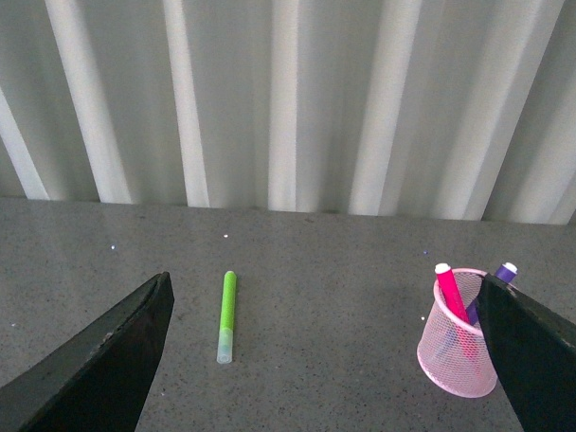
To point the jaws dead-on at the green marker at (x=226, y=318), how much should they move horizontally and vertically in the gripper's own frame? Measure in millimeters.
79 mm left / 262 mm down
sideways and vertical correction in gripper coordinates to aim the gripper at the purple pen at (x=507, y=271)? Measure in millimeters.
209 mm right / 168 mm down
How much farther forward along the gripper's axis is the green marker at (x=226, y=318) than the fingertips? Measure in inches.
9.6 in
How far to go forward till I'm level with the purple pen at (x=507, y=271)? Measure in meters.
0.212 m
